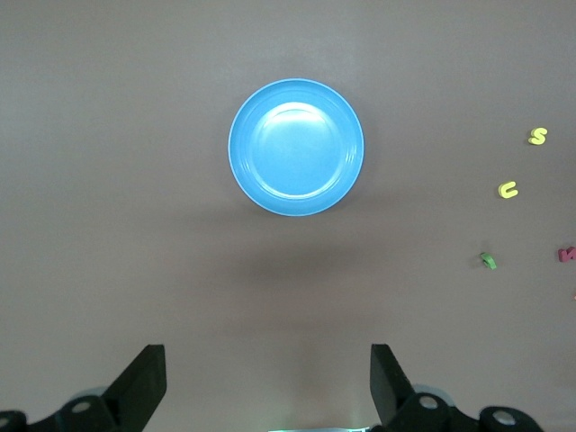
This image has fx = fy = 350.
Can the hand, opened 300 millimeters, get around the blue plate? (yes/no) yes
distance camera the blue plate 521 millimeters
